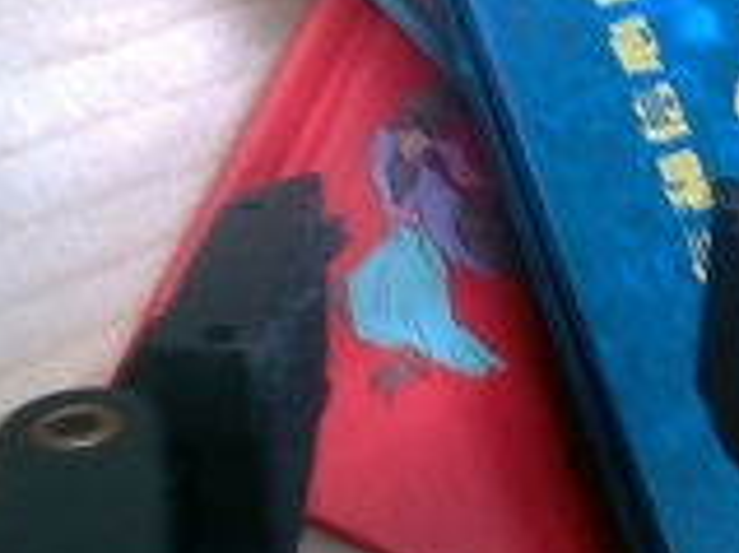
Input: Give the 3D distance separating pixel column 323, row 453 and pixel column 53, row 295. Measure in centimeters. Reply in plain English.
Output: Roughly 3.7 cm in a straight line.
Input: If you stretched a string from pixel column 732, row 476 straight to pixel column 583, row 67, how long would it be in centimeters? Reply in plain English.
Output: About 5.3 cm.
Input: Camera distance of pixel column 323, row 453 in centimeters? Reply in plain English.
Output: Its depth is about 12.0 cm.
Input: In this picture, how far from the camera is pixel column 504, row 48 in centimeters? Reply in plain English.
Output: I'd estimate 12.3 cm.
